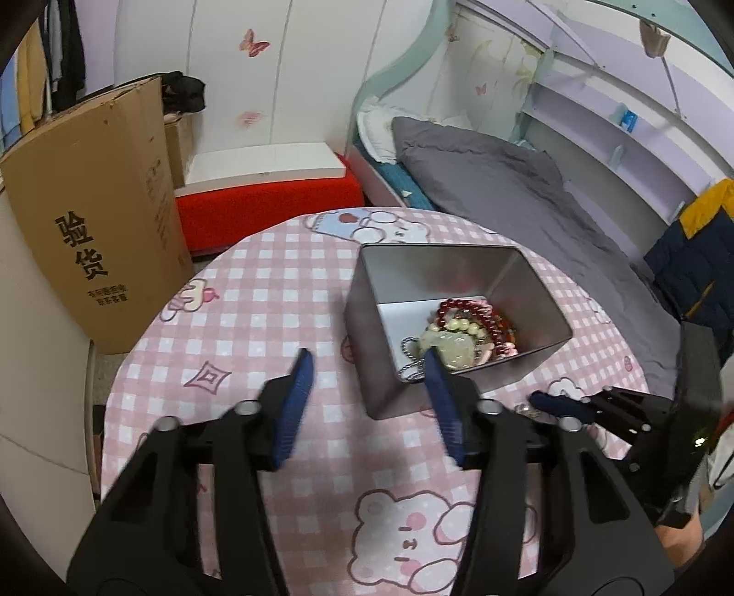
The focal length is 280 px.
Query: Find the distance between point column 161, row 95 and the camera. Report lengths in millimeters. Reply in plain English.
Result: Point column 161, row 95 has a depth from the camera of 511 millimeters.
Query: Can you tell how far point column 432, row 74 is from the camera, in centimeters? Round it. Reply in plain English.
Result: Seen from the camera, point column 432, row 74 lies at a depth of 112 centimeters.
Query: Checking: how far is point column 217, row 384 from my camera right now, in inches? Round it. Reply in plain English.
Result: Point column 217, row 384 lies at roughly 6 inches from the camera.
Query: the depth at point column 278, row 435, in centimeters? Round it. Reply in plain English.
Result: Looking through the camera, point column 278, row 435 is about 7 centimeters away.
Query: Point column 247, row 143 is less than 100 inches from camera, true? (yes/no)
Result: yes
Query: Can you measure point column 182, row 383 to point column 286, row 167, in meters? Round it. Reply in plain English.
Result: Between point column 182, row 383 and point column 286, row 167, the distance is 1.01 meters.
